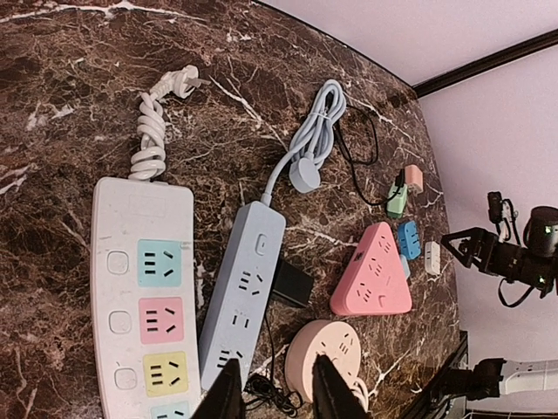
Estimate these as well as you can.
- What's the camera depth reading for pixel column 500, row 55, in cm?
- The range from the camera to pixel column 500, row 55 is 56.2 centimetres.
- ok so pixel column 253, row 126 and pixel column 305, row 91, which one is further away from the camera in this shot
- Between pixel column 253, row 126 and pixel column 305, row 91, the object deeper in the scene is pixel column 305, row 91.
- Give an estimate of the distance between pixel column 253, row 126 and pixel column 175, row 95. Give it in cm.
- The Euclidean distance from pixel column 253, row 126 to pixel column 175, row 95 measures 9.5 centimetres.
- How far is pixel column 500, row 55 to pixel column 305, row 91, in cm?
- distance from pixel column 500, row 55 to pixel column 305, row 91 is roughly 63.5 centimetres
